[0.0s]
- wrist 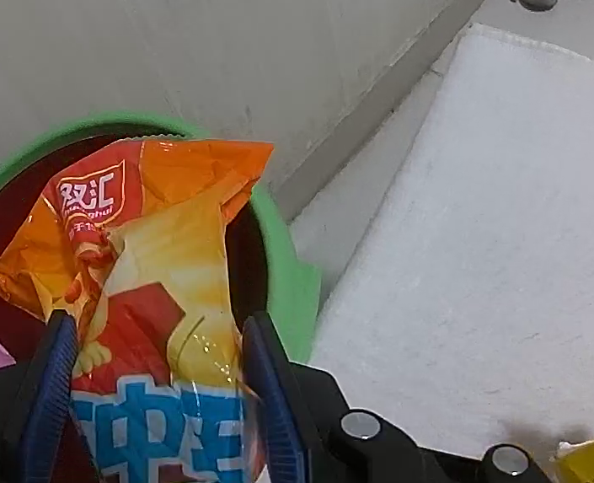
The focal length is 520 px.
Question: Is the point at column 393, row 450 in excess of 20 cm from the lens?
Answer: No

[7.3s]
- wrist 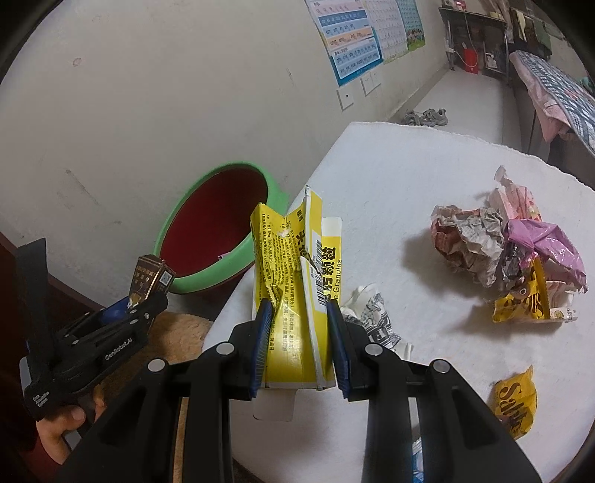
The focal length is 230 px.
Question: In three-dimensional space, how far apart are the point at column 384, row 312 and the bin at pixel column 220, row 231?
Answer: Approximately 39.3 cm

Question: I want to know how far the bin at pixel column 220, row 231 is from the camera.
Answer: Approximately 47.0 cm

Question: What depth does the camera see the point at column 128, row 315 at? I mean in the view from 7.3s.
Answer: Approximately 14.1 cm

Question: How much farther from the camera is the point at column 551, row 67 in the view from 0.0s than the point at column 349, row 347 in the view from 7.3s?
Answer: 21.2 cm

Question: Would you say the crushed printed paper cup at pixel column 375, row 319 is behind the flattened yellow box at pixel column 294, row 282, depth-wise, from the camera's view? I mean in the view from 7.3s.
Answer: Yes

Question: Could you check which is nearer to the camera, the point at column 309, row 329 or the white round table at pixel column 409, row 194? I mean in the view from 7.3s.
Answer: The point at column 309, row 329

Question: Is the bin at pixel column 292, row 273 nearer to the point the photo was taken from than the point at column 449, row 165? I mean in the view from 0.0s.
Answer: Yes

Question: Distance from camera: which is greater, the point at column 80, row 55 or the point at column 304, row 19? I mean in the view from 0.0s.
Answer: The point at column 304, row 19

